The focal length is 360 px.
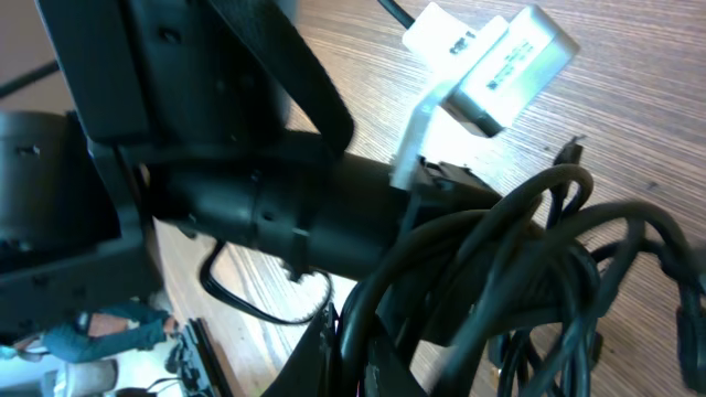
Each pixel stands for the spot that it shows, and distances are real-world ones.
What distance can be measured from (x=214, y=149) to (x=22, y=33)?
68.4 cm

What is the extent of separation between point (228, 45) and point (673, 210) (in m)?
0.28

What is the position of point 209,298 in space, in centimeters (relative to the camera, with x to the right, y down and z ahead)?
(-22.1, 15.9, 56.2)

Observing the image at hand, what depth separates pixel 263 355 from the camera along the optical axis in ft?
1.49

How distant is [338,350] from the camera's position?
7.8cm

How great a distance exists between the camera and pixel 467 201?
12.8cm

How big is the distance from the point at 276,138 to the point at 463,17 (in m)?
0.30

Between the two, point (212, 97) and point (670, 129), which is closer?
point (212, 97)

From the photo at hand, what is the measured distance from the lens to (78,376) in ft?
8.69

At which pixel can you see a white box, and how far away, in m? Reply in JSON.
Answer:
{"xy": [496, 60], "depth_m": 0.123}

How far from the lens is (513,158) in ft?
0.97

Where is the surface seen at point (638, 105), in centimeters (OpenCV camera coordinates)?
(20.1, -6.4, 24.7)

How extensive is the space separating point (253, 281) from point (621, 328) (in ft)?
1.34

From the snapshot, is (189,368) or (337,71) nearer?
(337,71)

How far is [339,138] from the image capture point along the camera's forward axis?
13.5 cm

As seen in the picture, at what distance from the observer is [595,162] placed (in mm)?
258

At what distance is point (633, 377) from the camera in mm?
223
